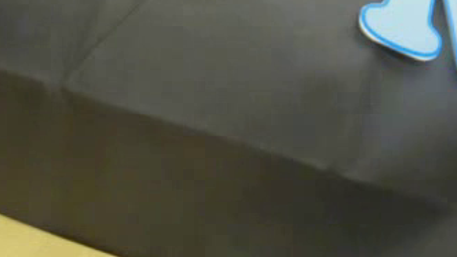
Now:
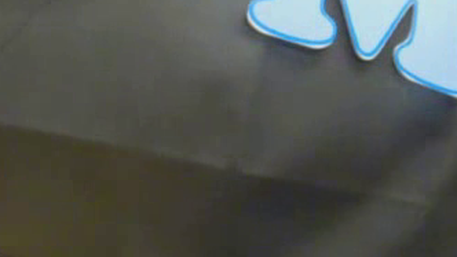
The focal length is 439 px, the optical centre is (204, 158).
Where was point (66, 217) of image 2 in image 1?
[160, 206]
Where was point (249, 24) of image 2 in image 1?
[361, 29]
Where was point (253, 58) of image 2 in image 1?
[361, 63]
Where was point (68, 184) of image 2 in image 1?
[166, 173]
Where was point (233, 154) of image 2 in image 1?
[333, 157]
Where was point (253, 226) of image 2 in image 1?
[343, 230]
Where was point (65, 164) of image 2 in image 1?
[166, 152]
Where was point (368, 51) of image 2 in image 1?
out of view
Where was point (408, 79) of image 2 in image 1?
out of view
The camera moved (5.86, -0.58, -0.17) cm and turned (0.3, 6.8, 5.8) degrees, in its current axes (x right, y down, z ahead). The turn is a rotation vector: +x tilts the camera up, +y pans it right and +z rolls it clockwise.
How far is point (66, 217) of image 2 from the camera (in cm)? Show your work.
In image 1: (160, 206)
Lens distortion: too large to triangulate
Depth ≈ 49.9 cm
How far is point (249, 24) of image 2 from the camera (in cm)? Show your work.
In image 1: (361, 29)
Lens distortion: too large to triangulate
Depth ≈ 53.5 cm
